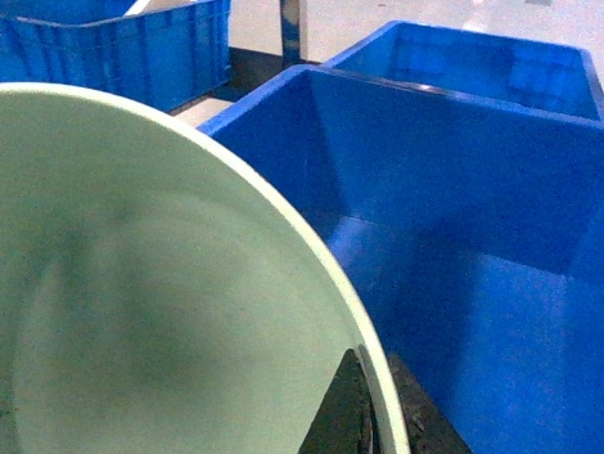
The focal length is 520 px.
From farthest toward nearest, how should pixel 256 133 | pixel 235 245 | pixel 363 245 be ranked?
pixel 363 245, pixel 256 133, pixel 235 245

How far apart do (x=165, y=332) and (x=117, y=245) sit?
0.022 m

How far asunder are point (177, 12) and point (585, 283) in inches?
28.71

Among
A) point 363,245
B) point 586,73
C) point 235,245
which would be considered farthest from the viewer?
point 586,73

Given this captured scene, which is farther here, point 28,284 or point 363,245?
point 363,245

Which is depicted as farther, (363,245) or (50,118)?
(363,245)

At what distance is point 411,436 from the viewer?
7.4 cm

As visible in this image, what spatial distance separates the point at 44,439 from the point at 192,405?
3.7 cm

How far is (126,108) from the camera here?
0.073 m

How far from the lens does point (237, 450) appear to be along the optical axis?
110mm

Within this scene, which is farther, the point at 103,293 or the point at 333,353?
the point at 103,293

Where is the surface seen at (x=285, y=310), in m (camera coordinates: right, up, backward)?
(-0.003, -0.017, -0.104)

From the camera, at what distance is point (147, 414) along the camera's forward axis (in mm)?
119

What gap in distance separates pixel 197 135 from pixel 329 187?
0.539 meters

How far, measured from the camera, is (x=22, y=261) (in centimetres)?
11.8

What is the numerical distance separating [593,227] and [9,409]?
51.5 cm

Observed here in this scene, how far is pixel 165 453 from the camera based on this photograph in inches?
4.57

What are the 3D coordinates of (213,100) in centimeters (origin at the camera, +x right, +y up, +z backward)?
(-16.9, 24.3, -101.4)

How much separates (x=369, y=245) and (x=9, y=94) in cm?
51.3

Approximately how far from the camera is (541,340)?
46.6 cm

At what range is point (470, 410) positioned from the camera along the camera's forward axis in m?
0.402

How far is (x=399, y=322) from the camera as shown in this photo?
1.579ft

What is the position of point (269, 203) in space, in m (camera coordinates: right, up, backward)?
(-0.005, 0.003, -0.076)
